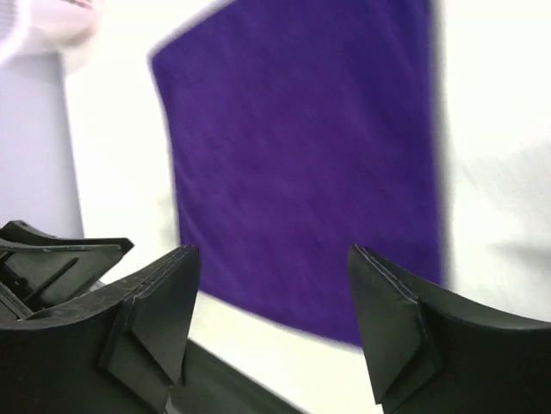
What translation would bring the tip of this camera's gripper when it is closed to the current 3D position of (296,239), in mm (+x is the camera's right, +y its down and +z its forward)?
(22, 9, 128)

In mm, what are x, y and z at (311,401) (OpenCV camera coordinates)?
(33, 173, 298)

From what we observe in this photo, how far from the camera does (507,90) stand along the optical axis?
17.3 cm

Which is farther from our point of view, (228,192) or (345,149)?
(228,192)

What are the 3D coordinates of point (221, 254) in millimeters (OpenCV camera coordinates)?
(-54, 50, 351)

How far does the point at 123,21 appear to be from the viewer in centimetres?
44.0

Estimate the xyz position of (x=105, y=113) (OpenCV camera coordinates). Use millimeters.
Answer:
(-261, -143, 521)

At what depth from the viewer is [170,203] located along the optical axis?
41.8 centimetres

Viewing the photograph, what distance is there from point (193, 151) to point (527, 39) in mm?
285

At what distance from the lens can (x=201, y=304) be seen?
401 millimetres

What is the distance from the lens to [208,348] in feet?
1.323

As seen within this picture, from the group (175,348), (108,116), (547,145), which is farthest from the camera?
(108,116)

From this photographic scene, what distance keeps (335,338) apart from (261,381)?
0.122 metres

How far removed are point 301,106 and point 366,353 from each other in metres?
0.186

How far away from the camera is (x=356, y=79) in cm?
22.0

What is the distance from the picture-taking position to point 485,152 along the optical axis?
0.602 feet

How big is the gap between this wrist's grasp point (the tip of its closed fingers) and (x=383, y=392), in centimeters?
7.1

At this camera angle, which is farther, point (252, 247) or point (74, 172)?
point (74, 172)

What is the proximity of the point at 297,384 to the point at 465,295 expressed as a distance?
0.587 ft

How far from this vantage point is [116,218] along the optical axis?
543mm

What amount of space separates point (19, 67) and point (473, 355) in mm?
810

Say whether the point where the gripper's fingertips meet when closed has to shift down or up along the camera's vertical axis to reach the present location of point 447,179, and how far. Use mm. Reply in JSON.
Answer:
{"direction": "up", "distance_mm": 34}

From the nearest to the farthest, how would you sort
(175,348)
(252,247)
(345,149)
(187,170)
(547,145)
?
(175,348) < (547,145) < (345,149) < (252,247) < (187,170)

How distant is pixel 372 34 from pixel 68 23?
45.6 centimetres

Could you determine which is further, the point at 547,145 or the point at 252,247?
the point at 252,247

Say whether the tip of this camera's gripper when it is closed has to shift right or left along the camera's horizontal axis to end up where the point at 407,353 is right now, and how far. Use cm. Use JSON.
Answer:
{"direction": "right", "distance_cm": 3.5}

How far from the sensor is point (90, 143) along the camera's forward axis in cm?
58.3
